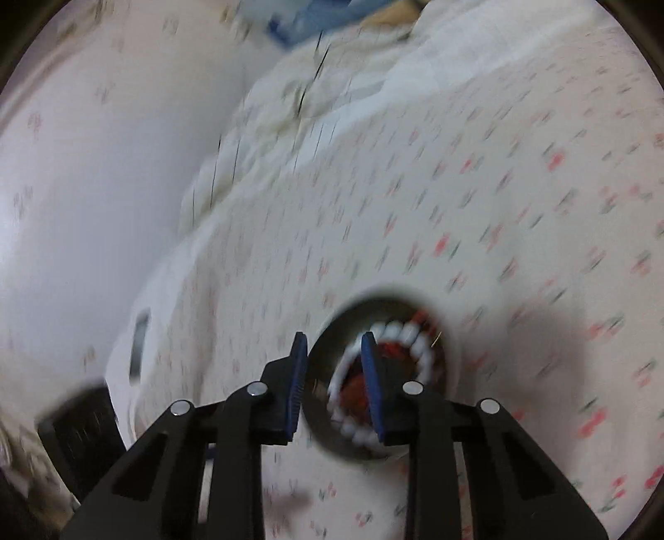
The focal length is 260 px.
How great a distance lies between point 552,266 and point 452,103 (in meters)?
0.23

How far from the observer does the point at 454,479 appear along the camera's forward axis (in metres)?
0.04

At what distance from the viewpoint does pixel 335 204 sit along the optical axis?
29.9 centimetres

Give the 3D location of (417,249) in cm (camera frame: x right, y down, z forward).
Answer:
(6.5, -2.3, 18.9)

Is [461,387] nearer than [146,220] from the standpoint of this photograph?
Yes

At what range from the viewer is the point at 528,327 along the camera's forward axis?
0.333ft

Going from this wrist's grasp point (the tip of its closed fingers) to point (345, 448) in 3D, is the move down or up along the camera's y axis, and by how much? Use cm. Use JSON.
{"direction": "down", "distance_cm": 5.6}

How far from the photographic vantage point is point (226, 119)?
78.5cm

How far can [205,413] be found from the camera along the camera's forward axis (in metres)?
0.07

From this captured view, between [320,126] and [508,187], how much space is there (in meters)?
0.48

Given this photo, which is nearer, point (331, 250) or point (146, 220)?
point (331, 250)

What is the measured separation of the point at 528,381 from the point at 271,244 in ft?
1.23

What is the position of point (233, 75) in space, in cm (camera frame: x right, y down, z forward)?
(-42.4, -86.3, 77.0)

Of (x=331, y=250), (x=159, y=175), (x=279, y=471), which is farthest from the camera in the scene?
(x=159, y=175)

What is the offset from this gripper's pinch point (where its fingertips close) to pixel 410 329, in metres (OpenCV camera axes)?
(0.040, -0.010, 0.001)

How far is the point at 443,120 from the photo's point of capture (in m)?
0.21

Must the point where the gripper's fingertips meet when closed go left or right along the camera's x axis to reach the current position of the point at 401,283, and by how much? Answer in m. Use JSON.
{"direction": "right", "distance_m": 0.050}

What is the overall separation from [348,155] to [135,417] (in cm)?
58.7

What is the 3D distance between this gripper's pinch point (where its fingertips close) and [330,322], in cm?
3.7

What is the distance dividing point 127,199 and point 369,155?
0.79m

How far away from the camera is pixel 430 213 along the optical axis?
192 mm

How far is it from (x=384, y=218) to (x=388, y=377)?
6.67 inches

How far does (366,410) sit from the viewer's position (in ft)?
0.41

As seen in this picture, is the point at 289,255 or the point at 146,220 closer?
the point at 289,255

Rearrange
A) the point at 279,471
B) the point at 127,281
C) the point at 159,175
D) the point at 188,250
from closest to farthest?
the point at 279,471 < the point at 188,250 < the point at 127,281 < the point at 159,175

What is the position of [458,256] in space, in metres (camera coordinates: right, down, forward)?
(0.085, -0.015, 0.159)

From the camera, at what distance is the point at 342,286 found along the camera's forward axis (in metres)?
0.23
